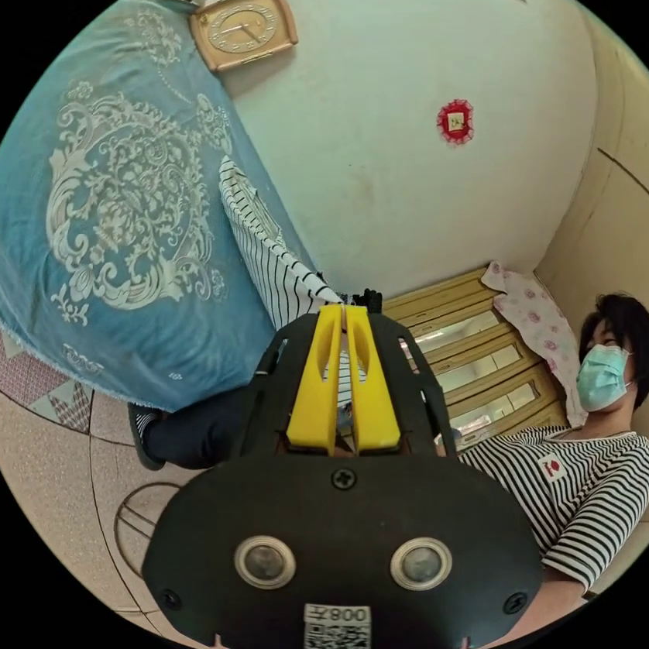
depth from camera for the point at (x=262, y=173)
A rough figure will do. 102 centimetres
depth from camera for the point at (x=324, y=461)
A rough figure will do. 5 centimetres
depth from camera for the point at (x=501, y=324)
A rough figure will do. 197 centimetres
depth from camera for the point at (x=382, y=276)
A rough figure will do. 221 centimetres
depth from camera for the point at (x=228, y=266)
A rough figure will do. 55 centimetres
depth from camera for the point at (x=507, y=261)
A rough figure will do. 230 centimetres
